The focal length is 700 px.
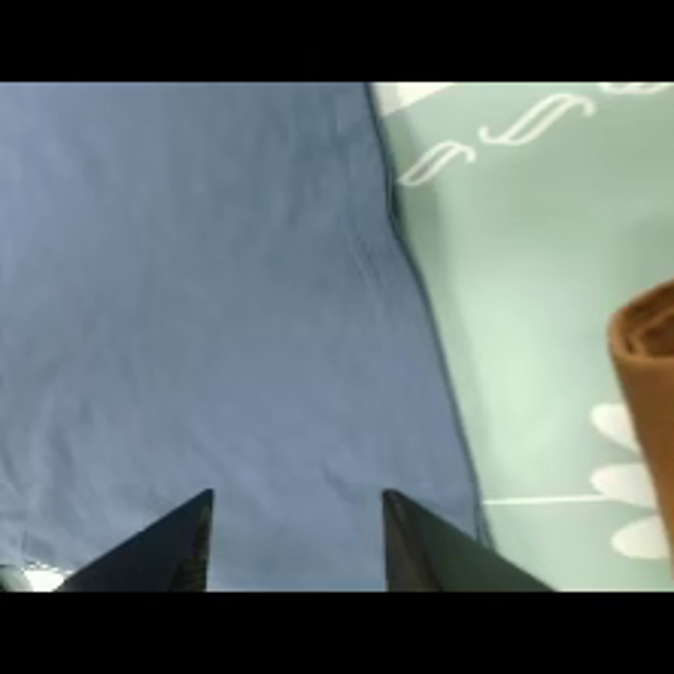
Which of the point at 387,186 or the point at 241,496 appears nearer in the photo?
the point at 387,186

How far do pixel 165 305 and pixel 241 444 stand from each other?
0.074 m

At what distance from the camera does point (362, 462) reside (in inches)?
11.27

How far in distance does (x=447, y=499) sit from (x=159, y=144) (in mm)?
186

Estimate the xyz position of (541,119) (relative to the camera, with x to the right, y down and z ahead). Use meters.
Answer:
(0.059, -0.063, 0.210)

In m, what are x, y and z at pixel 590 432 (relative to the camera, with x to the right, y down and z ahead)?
(0.082, 0.031, 0.230)

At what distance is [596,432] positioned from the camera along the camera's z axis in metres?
0.229

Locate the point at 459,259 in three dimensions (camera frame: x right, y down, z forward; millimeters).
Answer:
(41, -26, 237)

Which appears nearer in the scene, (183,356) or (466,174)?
(466,174)

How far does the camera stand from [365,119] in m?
0.239

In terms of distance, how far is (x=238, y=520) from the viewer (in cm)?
33.9

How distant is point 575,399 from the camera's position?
0.230 metres

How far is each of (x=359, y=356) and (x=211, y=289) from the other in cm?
7.6

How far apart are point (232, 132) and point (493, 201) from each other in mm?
106

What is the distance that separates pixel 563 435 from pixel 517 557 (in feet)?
0.179

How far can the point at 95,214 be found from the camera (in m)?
0.327

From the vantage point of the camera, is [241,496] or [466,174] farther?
[241,496]

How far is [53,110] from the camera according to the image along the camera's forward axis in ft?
1.047

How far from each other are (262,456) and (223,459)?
0.086 feet

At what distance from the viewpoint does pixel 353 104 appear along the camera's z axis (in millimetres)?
239

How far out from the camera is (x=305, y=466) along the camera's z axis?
30.4 cm
